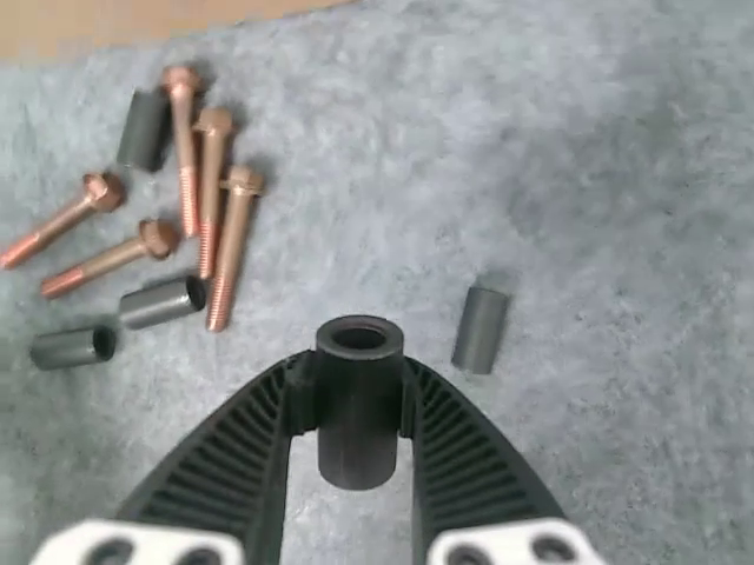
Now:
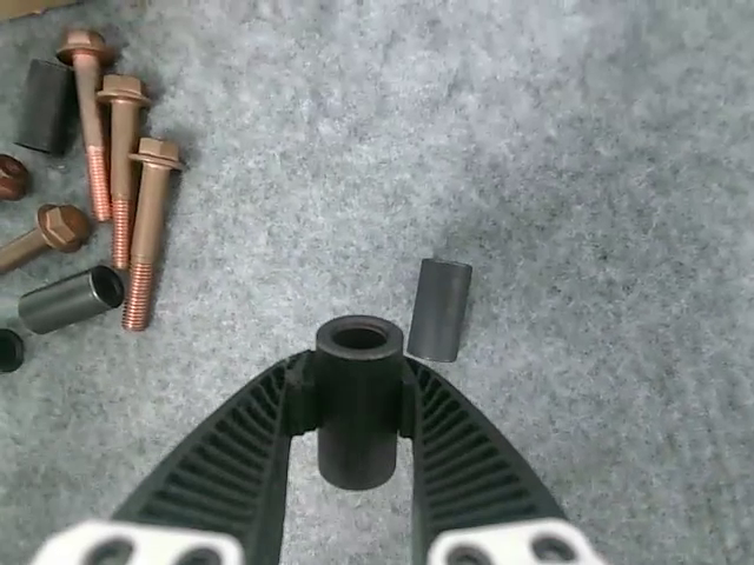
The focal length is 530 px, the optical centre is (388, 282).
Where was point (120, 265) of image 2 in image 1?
[205, 274]
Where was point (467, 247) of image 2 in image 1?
[505, 277]
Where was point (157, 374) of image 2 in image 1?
[232, 369]
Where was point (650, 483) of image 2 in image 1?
[646, 481]
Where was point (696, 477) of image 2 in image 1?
[685, 478]
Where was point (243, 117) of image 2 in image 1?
[318, 149]
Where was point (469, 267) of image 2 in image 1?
[506, 294]
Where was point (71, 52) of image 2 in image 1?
[171, 86]
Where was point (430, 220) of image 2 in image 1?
[475, 251]
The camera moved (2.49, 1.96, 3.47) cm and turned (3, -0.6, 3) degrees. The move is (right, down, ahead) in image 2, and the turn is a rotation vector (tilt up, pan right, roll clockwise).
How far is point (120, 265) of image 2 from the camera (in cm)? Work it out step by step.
In image 1: (205, 274)
Lens distortion: small
With the camera's turn undone = (205, 274) rotated by (-3, 0.6, -3) degrees = (212, 311)
Shift in x = 212 − 120 = 92 px
Pixels from centre = 212 − 388 = -176 px
Depth = (focal length × move right − pixels from centre × move ahead) / shift = (530 × 2.49 − (-176) × 3.47) / 92 = (1319.7 − (-610.72)) / 92 = 1930.42 / 92 = 21.0 cm
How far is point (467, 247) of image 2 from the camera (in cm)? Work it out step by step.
In image 1: (505, 277)
Lens distortion: small
With the camera's turn undone = (505, 277) rotated by (-3, 0.6, -3) degrees = (511, 298)
Shift in y = 298 − 247 = 51 px
Pixels from centre = 298 − 282 = 16 px
Depth = (focal length × move down − pixels from centre × move ahead) / shift = (530 × 1.96 − 16 × 3.47) / 51 = (1038.8 − 55.52) / 51 = 983.28 / 51 = 19.3 cm
